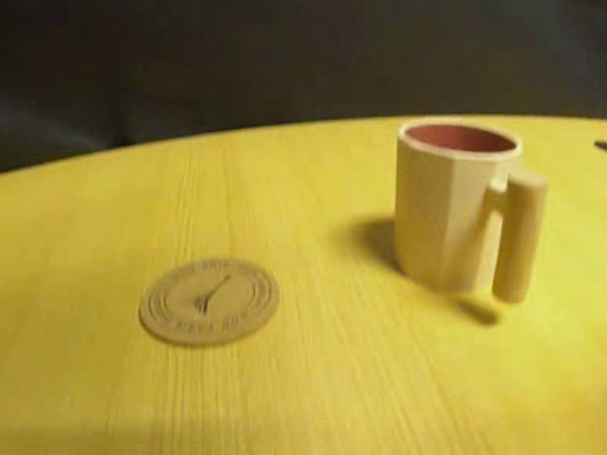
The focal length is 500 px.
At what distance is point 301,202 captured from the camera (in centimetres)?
45.8

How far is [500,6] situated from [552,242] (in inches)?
17.11

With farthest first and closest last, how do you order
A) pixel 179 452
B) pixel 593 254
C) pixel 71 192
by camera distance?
pixel 71 192 → pixel 593 254 → pixel 179 452

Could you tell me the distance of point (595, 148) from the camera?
0.60m

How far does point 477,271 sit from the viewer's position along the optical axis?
310 mm

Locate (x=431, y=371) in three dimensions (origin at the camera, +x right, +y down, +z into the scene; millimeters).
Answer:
(72, 86, 254)

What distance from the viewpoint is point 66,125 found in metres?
0.59

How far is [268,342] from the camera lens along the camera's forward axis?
0.28 meters

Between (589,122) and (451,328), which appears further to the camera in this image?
(589,122)

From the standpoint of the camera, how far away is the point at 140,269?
364 millimetres

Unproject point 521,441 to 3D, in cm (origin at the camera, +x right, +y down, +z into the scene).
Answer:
(11.2, 11.0, 20.3)

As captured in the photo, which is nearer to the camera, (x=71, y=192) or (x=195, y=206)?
(x=195, y=206)

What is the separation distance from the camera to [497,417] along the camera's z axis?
0.721 ft

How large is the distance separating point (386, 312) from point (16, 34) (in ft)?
1.77

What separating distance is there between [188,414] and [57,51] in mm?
521

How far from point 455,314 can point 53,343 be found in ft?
0.86

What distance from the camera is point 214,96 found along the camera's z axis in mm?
625

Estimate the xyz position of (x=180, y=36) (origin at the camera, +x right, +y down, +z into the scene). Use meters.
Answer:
(-0.137, -0.274, 0.555)

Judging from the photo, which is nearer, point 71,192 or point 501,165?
point 501,165

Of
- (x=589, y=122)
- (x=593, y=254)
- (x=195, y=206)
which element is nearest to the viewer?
(x=593, y=254)

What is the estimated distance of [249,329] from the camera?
291mm

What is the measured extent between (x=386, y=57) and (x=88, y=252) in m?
0.47

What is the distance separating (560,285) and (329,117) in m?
0.44
